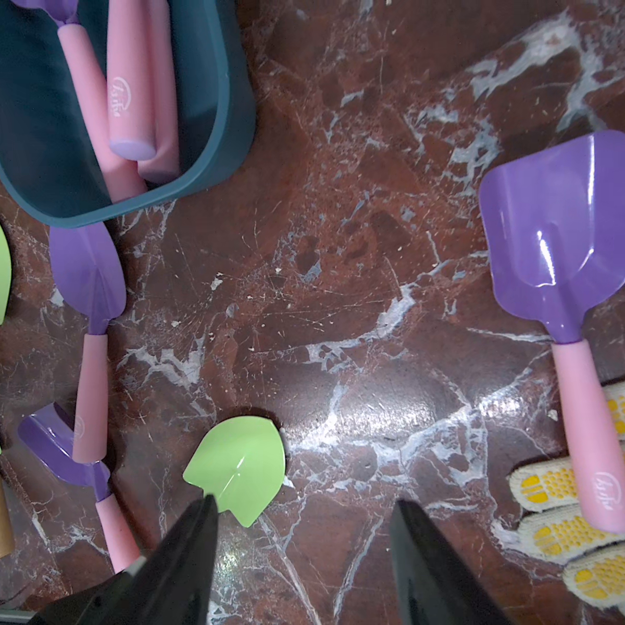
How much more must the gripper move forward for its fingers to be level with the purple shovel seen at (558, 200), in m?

0.128 m

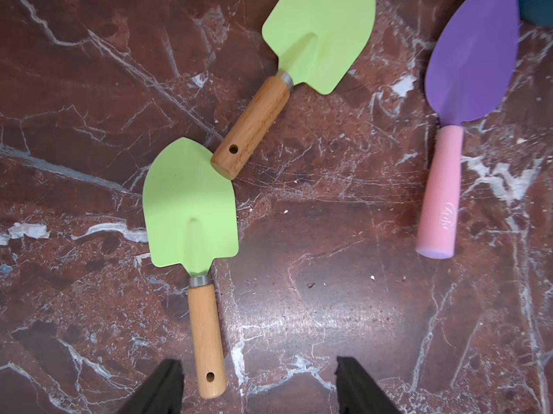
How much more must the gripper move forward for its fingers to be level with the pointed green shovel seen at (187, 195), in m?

0.143 m

